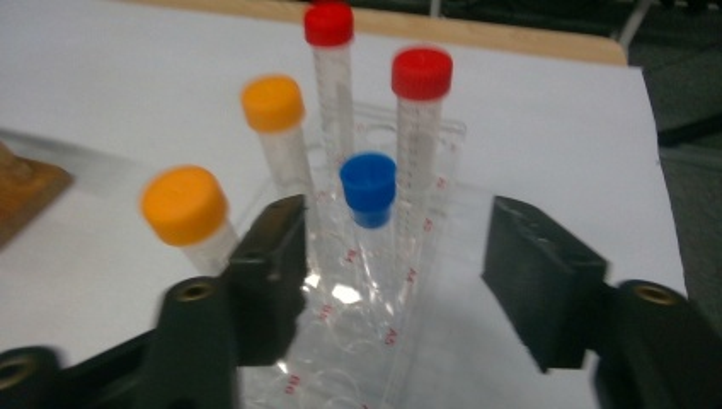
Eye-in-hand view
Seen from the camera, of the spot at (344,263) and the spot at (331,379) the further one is the spot at (331,379).
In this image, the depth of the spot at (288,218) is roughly 9 centimeters.
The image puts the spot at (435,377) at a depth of 18 centimeters.
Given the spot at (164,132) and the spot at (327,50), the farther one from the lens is the spot at (164,132).
